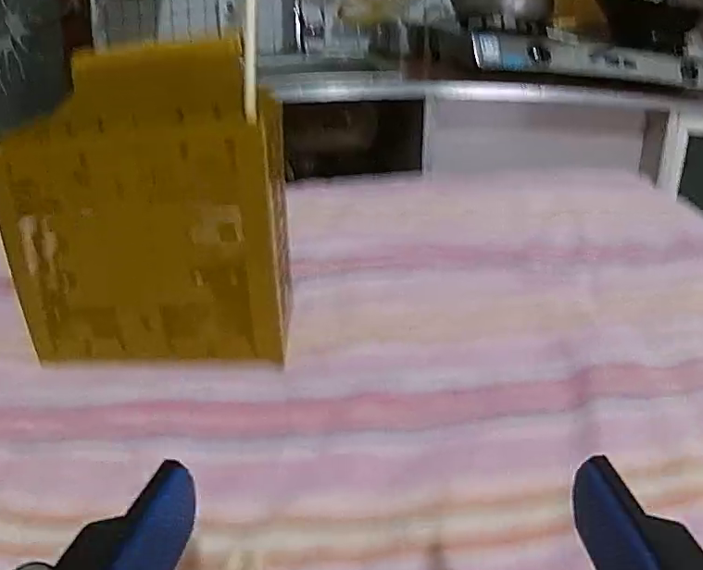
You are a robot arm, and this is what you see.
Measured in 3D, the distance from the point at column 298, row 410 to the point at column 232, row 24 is 139.1 cm.
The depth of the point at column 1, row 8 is 130.5 cm.
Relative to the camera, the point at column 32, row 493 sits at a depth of 21.5 cm.
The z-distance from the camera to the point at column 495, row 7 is 112.8 cm.
